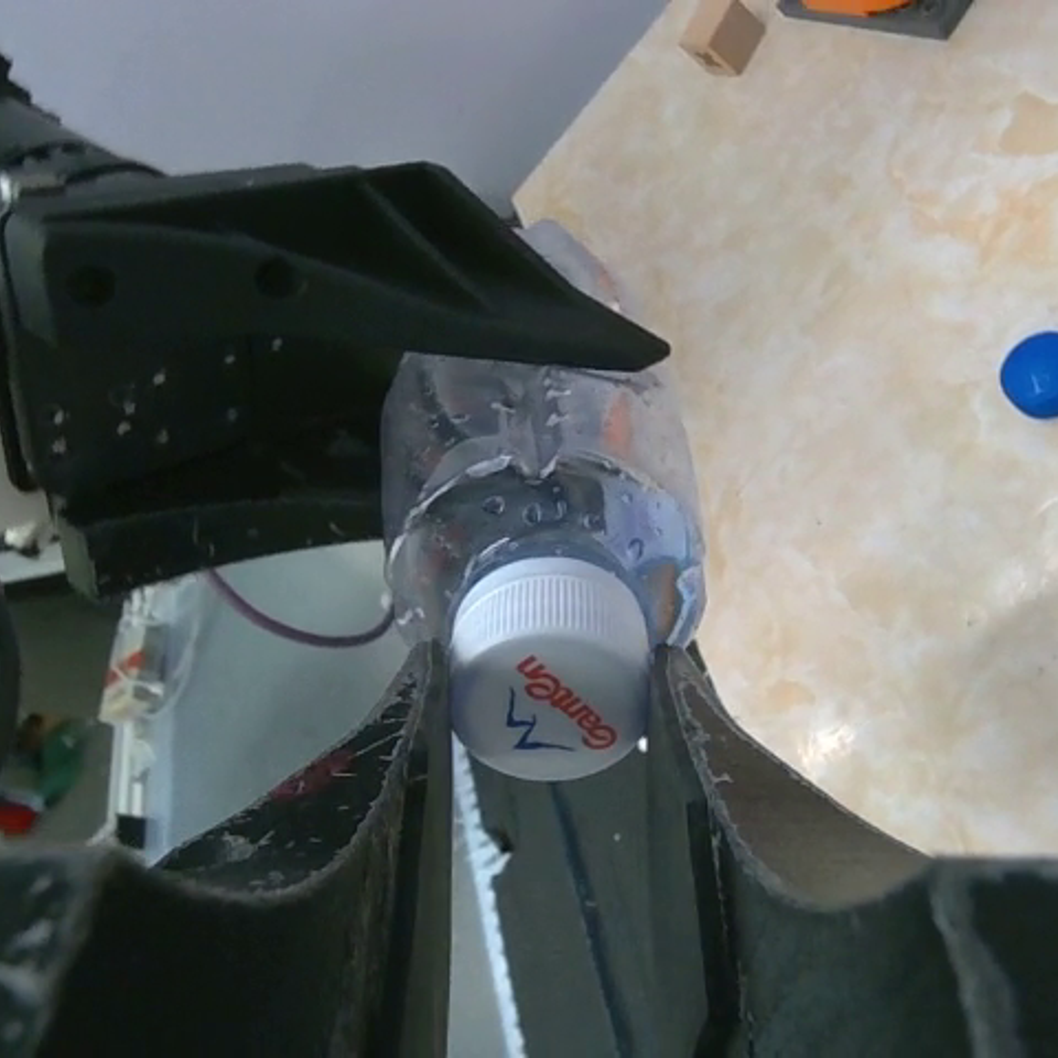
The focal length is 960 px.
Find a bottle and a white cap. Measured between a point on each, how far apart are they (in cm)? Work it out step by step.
Bottle: pixel (543, 530), depth ≈ 15.2 cm
White cap: pixel (549, 638), depth ≈ 12.8 cm
Offset in the image plane ≈ 1.5 cm
Depth offset = 15.2 - 12.8 = 2.4 cm
Straight-line distance = √(offset in the image plane² + depth offset²) = √(1.5² + 2.4²) = 2.8 cm
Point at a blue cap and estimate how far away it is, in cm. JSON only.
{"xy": [1050, 369], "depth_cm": 33.8}
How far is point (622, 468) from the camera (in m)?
0.159
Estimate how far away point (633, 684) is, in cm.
13.1
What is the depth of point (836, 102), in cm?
48.2
